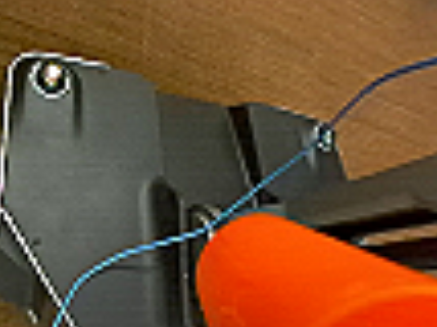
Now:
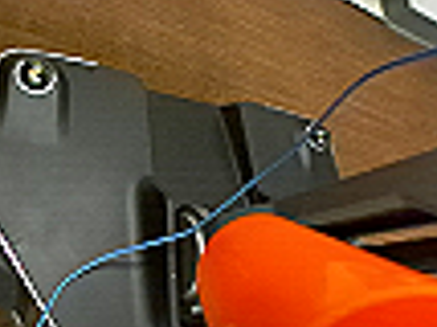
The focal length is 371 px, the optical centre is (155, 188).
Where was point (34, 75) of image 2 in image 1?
[49, 79]
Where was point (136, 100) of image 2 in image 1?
[148, 102]
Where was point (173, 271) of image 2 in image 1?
[185, 271]
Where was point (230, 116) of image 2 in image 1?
[238, 116]
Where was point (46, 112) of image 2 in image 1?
[62, 115]
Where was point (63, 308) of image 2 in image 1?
[79, 305]
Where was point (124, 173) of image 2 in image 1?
[136, 174]
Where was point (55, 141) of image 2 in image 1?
[70, 142]
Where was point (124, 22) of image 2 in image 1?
[133, 23]
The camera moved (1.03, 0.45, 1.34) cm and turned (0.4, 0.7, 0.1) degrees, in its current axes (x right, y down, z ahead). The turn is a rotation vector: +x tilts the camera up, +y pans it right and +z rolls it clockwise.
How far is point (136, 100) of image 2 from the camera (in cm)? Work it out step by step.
Same point in image 1: (148, 102)
Lens distortion: small
Without the rotation = (148, 102) rotated by (-0.4, -0.7, -0.1) degrees = (143, 105)
Parallax in x = 143 − 136 = 7 px, too small to triangulate
Depth ≈ 57.4 cm
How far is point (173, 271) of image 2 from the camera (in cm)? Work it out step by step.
Same point in image 1: (185, 271)
Lens distortion: small
Without the rotation = (185, 271) rotated by (-0.4, -0.7, -0.1) degrees = (181, 274)
Parallax in x = 181 − 173 = 8 px, too small to triangulate
Depth ≈ 43.6 cm
